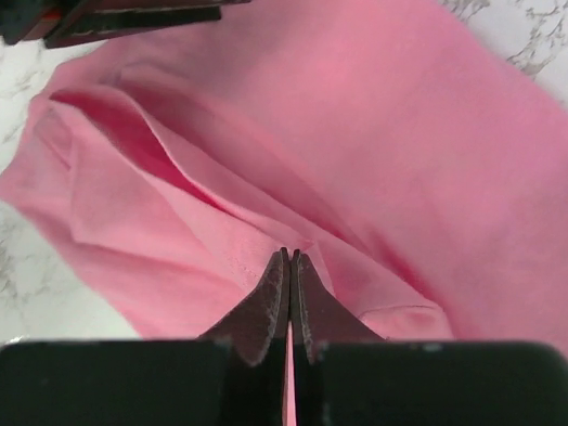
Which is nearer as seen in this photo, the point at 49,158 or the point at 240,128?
the point at 240,128

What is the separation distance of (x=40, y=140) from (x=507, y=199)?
0.775ft

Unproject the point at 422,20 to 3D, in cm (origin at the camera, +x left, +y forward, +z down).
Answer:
(-5.8, 17.3, -8.1)

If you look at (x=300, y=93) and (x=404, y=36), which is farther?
(x=300, y=93)

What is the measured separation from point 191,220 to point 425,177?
0.106 meters

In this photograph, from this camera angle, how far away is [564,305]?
168mm

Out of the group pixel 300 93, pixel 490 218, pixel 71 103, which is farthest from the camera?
pixel 71 103

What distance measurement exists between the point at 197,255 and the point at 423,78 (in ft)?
0.433

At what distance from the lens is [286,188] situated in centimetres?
20.3

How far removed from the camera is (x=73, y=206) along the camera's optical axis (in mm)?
230

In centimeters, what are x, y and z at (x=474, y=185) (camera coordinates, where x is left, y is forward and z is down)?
(-8.0, 17.4, -1.1)

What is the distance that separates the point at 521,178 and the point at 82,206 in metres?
0.212

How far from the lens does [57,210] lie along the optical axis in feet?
0.806

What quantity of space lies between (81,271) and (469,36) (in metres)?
0.227

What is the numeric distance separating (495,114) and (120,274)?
199mm

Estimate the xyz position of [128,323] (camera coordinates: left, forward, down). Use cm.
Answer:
(8.6, 23.9, 6.1)

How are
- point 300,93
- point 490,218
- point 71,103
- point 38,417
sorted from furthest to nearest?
point 71,103 → point 300,93 → point 490,218 → point 38,417

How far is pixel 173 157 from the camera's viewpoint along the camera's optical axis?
0.196 m

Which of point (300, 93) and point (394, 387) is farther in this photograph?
point (300, 93)

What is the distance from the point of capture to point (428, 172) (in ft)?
0.592

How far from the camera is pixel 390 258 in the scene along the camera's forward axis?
189mm

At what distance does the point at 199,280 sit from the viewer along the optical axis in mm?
217

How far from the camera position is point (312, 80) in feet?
0.641
